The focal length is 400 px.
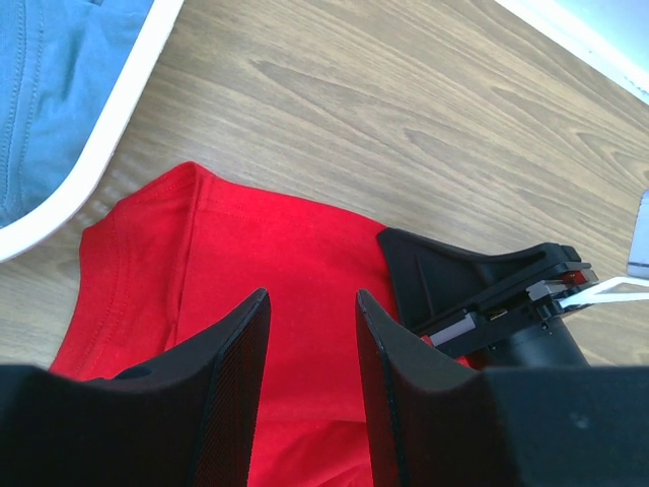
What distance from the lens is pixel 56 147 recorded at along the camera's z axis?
205mm

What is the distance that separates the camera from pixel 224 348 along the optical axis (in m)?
0.089

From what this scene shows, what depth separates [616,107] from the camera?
1.217 ft

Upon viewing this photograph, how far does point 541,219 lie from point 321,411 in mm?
246

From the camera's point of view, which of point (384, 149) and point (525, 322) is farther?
point (384, 149)

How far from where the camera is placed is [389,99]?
301 mm

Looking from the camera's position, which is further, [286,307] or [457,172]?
[457,172]

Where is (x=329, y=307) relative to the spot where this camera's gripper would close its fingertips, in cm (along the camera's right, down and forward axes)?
(0.8, 2.3, 13.3)

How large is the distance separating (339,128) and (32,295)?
22.3 centimetres

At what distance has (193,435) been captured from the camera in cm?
6.6

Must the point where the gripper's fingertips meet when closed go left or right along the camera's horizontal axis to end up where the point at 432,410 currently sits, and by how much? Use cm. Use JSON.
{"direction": "right", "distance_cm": 1.9}

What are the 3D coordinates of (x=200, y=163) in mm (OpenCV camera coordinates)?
(-83, -56, 260)

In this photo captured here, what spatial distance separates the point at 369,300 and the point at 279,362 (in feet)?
0.520

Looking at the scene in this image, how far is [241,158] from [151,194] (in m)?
0.062

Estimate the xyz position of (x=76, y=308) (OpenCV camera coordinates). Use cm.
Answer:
(-14.9, 3.6, 23.4)

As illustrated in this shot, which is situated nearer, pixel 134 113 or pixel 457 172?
pixel 134 113

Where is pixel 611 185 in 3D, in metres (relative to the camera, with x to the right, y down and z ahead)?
(0.268, -0.060, 0.370)

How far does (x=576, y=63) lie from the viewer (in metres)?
0.356

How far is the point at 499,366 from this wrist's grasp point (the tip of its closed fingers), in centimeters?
12.2

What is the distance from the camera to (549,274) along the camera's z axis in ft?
0.633

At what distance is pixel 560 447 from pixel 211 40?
0.294 metres

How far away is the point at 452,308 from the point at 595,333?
23.1 centimetres

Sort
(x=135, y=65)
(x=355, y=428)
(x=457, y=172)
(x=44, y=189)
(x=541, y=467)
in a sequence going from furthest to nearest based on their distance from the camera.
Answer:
(x=457, y=172) → (x=355, y=428) → (x=44, y=189) → (x=135, y=65) → (x=541, y=467)

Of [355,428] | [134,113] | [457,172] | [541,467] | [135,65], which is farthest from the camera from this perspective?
[457,172]

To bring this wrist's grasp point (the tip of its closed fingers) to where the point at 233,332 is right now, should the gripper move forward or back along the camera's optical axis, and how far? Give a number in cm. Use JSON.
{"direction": "back", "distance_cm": 4.9}

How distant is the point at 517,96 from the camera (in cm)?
33.6

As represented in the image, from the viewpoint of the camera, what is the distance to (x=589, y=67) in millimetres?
361
